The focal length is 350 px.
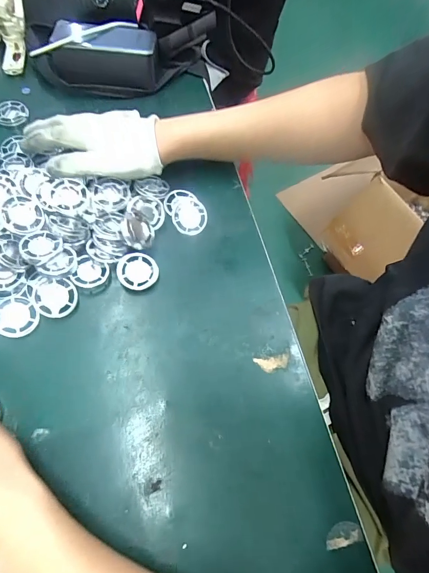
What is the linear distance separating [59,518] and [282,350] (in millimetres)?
227

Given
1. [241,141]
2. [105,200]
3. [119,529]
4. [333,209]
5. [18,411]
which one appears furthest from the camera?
[333,209]

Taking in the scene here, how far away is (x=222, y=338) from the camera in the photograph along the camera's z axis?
0.337m

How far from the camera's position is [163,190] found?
1.295ft

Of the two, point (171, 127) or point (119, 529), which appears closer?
point (119, 529)

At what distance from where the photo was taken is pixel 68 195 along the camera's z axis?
0.353m

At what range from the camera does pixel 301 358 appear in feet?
1.097

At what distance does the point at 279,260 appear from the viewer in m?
1.358

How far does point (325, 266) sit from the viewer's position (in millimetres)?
1349

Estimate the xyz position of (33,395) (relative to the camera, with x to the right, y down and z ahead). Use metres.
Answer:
(-0.162, 0.097, 0.293)

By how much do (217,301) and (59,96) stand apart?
1.204ft

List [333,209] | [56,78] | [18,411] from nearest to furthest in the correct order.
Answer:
[18,411] < [56,78] < [333,209]

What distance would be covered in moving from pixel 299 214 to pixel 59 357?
1.163 meters

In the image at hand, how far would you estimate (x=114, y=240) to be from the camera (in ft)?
1.132

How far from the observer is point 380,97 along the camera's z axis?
351mm

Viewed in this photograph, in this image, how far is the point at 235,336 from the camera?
0.339m

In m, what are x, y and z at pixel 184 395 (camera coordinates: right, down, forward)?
(-0.028, 0.100, 0.310)

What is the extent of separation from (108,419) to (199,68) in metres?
0.494

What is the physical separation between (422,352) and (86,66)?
1.689ft

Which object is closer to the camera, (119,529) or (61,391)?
(119,529)

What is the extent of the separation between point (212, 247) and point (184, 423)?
0.187 metres

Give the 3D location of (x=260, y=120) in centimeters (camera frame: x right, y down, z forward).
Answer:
(4.9, -18.1, 39.6)

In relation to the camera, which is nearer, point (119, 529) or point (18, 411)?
point (119, 529)
